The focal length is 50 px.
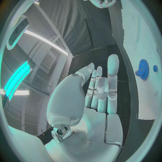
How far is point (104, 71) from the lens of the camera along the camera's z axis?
75.9 centimetres

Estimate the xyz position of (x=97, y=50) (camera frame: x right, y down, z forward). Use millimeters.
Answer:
(405, -636, 1029)

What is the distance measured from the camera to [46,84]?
1435 mm

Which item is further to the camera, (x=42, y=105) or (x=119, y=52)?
(x=42, y=105)

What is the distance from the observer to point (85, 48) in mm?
1178

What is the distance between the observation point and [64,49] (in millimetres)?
2081

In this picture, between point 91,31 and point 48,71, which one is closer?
point 91,31

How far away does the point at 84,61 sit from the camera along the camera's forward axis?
108.5 cm

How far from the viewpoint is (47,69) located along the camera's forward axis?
4.869 feet

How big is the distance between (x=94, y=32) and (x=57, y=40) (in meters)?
1.968

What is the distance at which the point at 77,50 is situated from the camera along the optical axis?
127.6 centimetres

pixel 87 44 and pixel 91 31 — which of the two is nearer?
pixel 91 31

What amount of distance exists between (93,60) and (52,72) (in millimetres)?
1604

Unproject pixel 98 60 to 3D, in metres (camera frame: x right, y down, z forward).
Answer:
(0.349, -0.367, 0.911)

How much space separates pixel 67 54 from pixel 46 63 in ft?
3.048

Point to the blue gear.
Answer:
(143, 69)

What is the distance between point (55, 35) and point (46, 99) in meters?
2.350

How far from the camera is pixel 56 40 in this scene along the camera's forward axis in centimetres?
154.2
